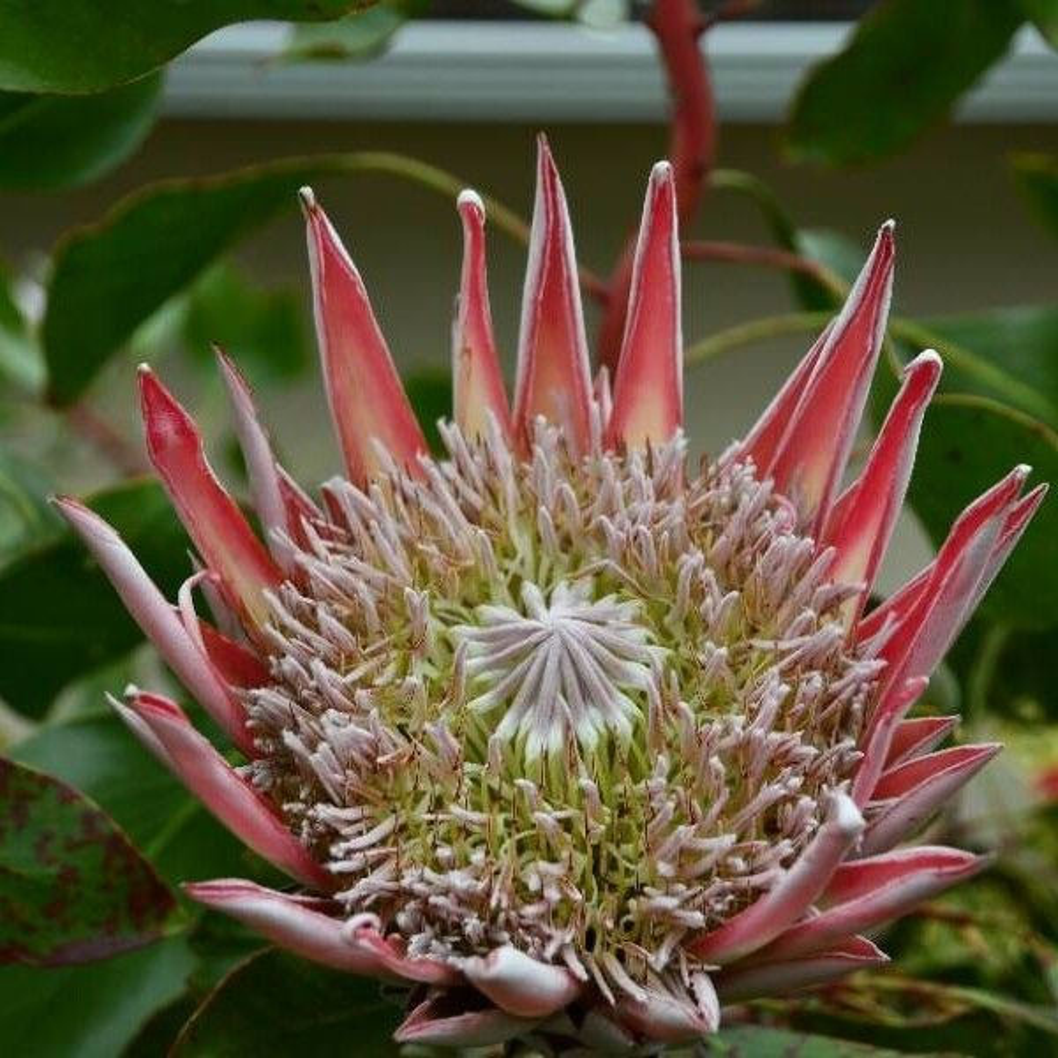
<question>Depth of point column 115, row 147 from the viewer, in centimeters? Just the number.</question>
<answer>53.6</answer>
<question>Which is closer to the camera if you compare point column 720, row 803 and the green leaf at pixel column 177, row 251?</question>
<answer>point column 720, row 803</answer>
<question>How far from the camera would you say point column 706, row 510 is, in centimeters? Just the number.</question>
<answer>41.5</answer>
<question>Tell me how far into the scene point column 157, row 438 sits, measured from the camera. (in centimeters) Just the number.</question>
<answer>39.2</answer>
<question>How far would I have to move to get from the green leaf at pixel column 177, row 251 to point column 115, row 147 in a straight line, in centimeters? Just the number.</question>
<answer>2.6</answer>
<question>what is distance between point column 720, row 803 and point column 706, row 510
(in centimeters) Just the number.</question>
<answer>5.4</answer>
